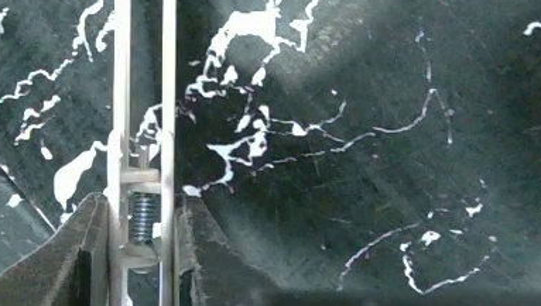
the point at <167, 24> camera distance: 17.0 centimetres
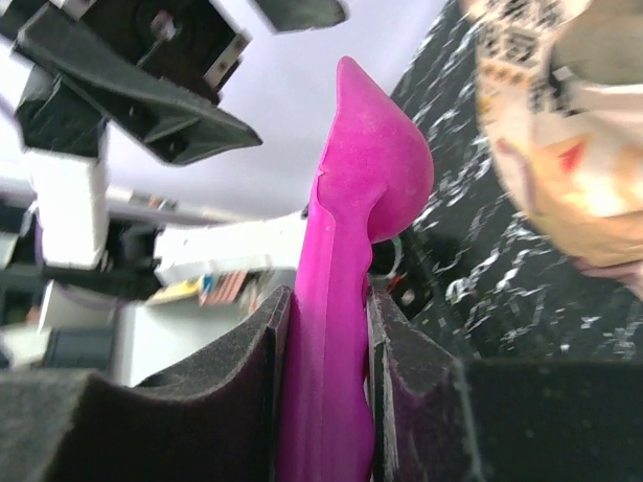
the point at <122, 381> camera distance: 233.4 centimetres
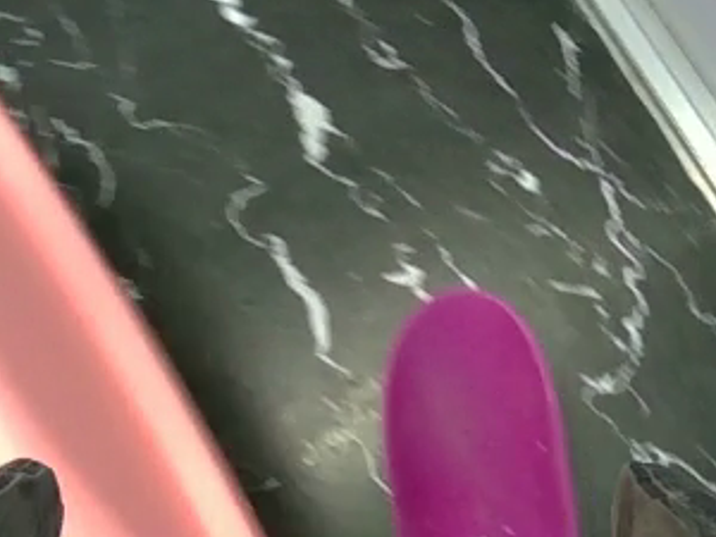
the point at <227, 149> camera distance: 40.5 centimetres
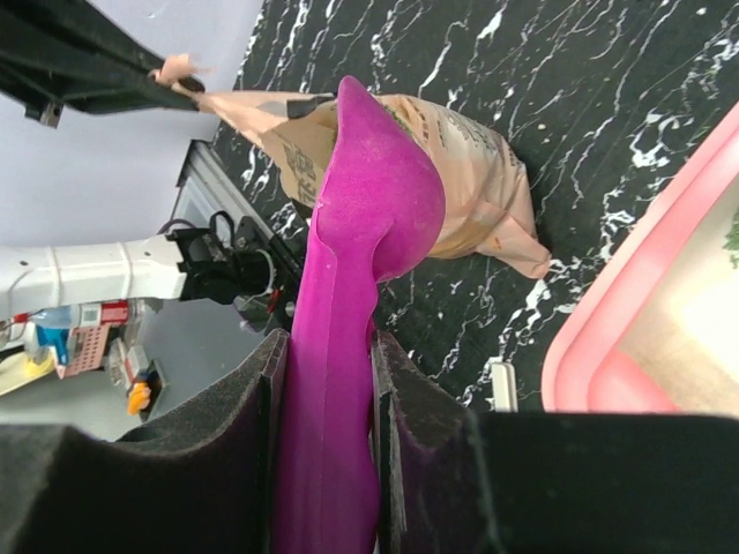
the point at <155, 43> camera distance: 70.8 centimetres
